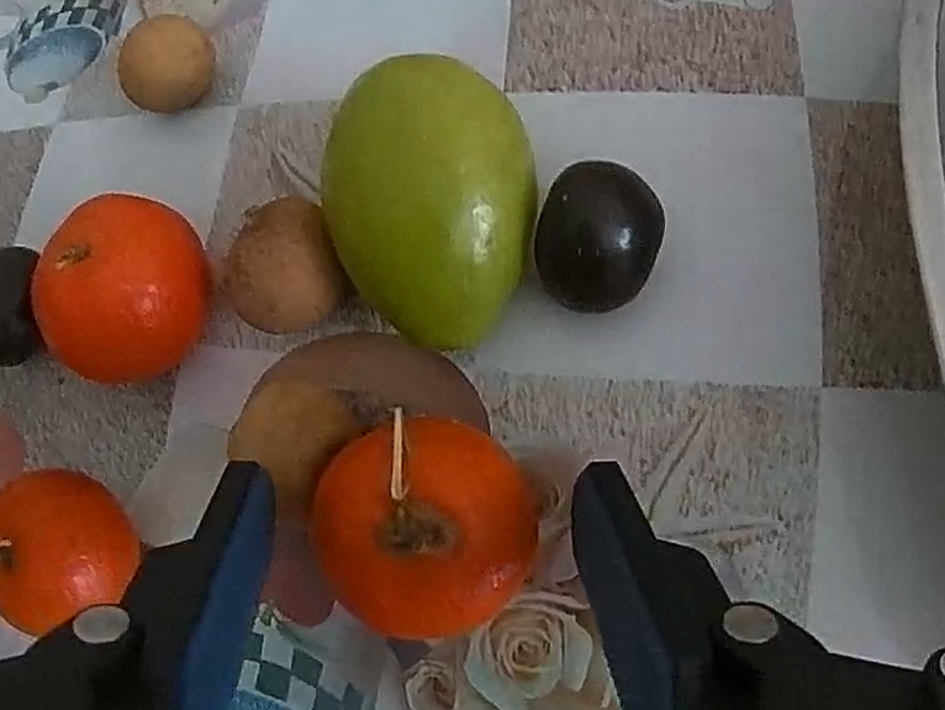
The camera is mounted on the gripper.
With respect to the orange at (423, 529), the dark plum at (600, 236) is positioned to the right in the frame.
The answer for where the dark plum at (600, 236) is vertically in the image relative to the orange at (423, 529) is up.
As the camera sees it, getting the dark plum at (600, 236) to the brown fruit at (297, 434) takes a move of 52 mm left, 34 mm down and 5 mm forward.
